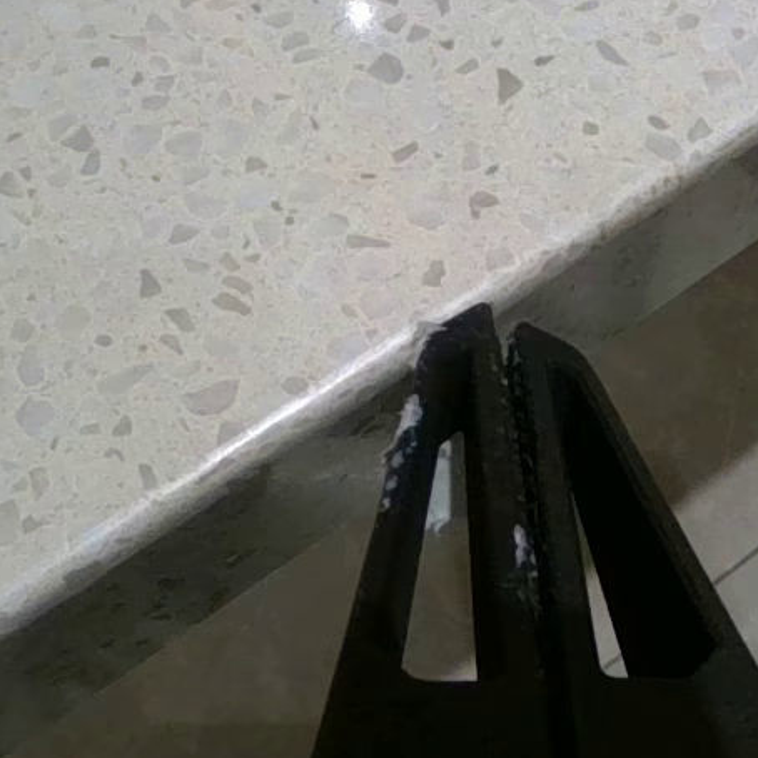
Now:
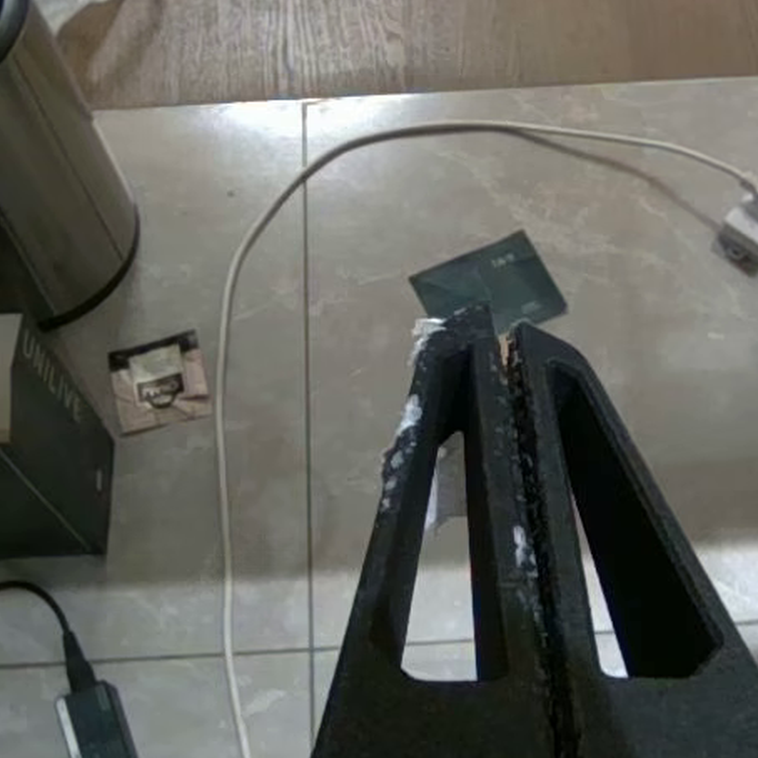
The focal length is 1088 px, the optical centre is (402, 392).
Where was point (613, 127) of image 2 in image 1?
hidden
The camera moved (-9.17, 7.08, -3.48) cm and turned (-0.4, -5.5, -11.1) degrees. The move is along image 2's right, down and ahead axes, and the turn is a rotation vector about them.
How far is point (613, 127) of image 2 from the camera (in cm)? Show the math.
Same point in image 1: hidden, so can't triangulate
Depth by eye ≈ 121.6 cm
